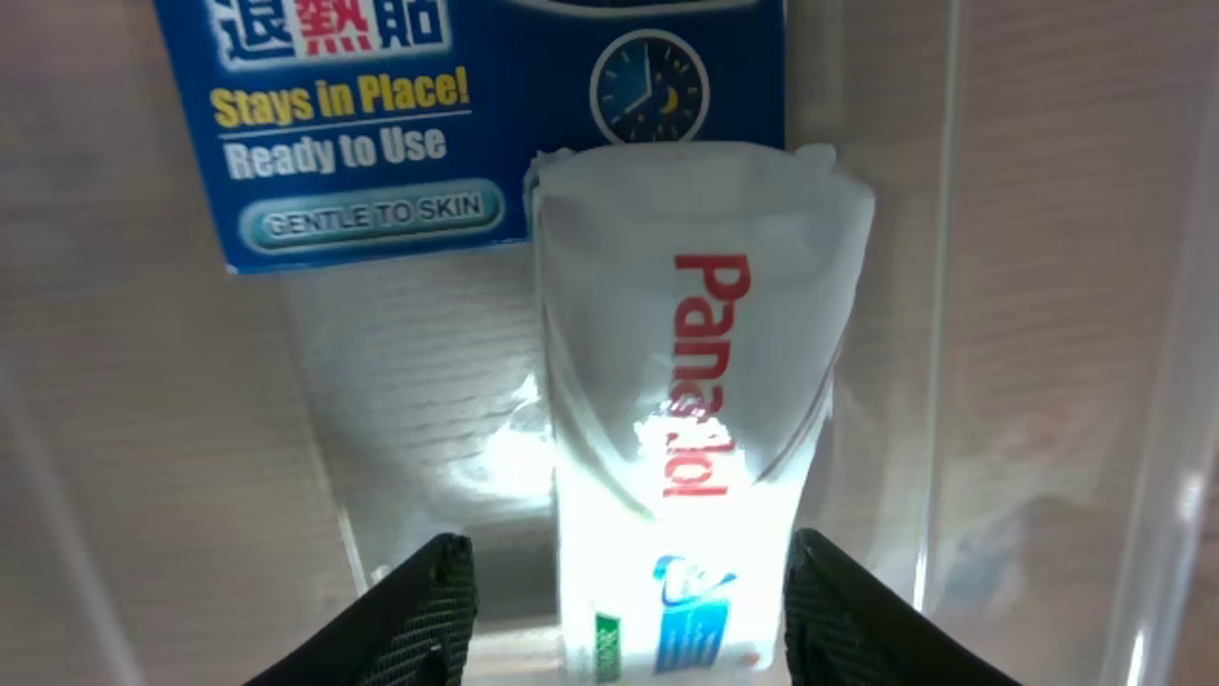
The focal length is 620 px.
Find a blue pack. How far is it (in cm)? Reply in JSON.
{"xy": [378, 107], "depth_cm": 10.3}
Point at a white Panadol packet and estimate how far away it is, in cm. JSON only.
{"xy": [696, 294], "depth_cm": 8.8}
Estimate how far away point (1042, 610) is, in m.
0.183
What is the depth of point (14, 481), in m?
0.152
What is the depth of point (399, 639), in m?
0.067
